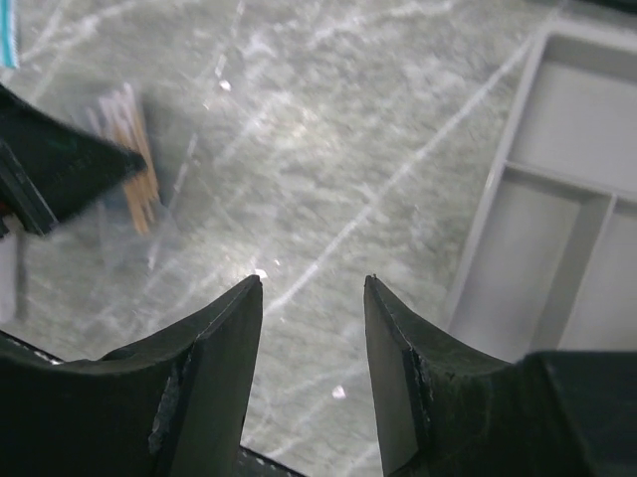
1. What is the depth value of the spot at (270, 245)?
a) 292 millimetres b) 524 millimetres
a) 292 millimetres
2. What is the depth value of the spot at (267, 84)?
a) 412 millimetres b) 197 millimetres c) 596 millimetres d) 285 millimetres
d) 285 millimetres
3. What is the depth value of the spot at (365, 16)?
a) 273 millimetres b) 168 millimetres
a) 273 millimetres
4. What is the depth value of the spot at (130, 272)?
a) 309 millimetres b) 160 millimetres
a) 309 millimetres
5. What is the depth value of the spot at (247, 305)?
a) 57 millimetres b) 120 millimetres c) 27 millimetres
b) 120 millimetres
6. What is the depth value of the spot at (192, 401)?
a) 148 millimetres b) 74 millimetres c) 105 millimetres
b) 74 millimetres
